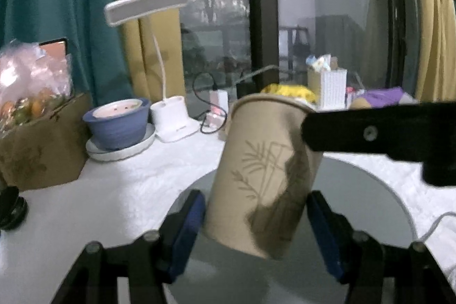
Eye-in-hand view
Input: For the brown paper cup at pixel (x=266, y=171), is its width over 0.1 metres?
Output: No.
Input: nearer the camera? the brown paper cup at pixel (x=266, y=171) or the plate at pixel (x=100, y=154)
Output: The brown paper cup is nearer.
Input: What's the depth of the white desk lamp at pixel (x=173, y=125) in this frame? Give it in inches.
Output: The depth is 18.9 inches.
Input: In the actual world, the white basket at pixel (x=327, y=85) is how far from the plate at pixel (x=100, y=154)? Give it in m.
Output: roughly 0.604 metres
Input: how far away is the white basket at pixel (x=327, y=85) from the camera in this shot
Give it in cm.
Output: Its depth is about 57.9 centimetres.
